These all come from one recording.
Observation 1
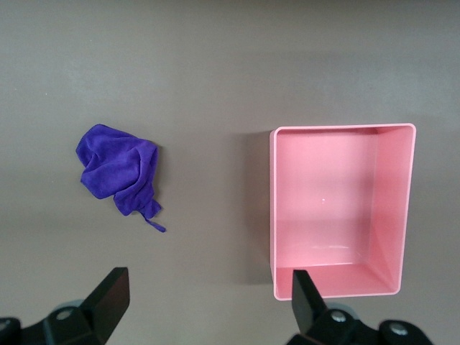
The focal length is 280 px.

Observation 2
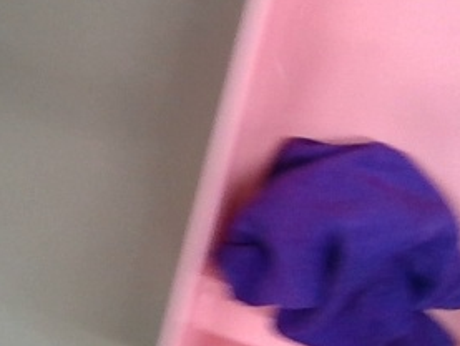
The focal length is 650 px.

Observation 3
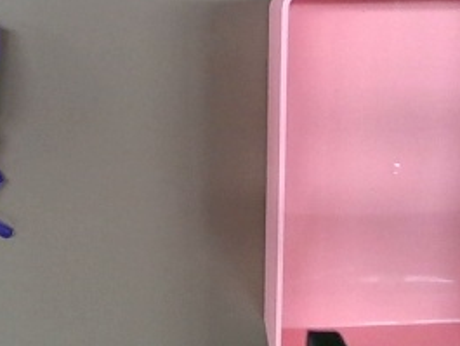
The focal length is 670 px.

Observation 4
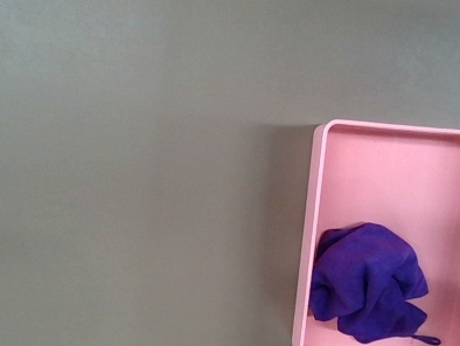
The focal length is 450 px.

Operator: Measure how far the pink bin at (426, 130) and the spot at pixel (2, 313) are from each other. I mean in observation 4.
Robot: 57.5 centimetres.
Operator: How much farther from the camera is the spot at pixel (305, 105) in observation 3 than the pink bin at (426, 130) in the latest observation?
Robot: 9.5 centimetres.
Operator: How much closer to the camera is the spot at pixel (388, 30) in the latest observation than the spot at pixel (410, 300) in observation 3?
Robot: 9.6 centimetres.
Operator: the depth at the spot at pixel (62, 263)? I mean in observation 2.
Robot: 48.2 centimetres.
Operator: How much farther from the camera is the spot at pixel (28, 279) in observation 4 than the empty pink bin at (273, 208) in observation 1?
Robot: 7.9 centimetres.
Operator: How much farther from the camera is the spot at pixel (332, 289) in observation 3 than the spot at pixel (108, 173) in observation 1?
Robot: 9.9 centimetres.
